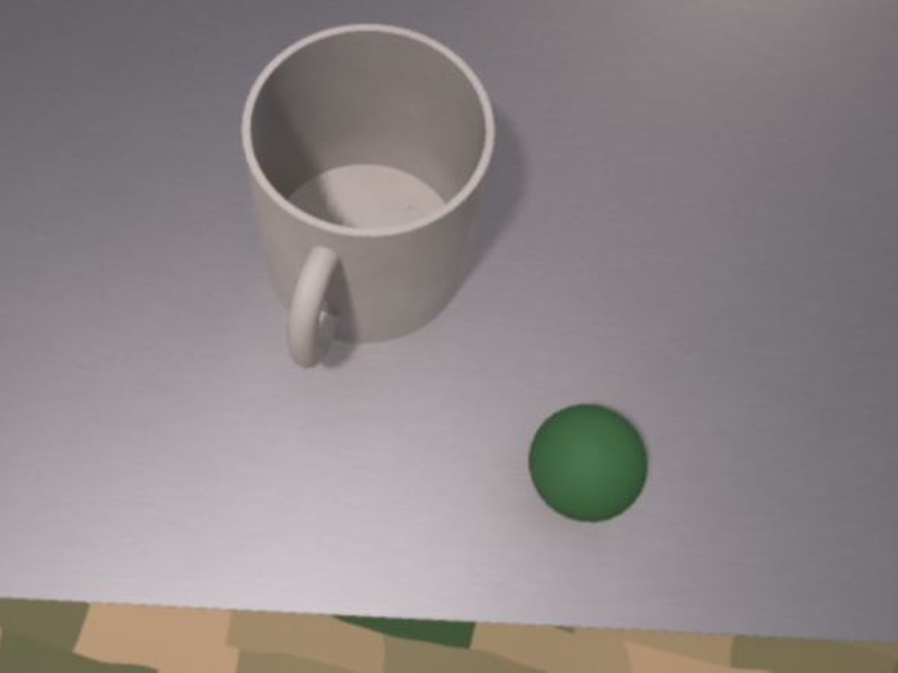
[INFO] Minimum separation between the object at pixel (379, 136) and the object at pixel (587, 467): 59 mm
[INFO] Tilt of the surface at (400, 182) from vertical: 89°
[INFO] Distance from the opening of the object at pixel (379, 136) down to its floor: 86 mm
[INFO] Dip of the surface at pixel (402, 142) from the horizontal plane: 90°
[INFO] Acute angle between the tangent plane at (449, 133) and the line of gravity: 0°
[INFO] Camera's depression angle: 67°
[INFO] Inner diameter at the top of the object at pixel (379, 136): 76 mm
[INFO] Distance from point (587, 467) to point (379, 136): 152 mm
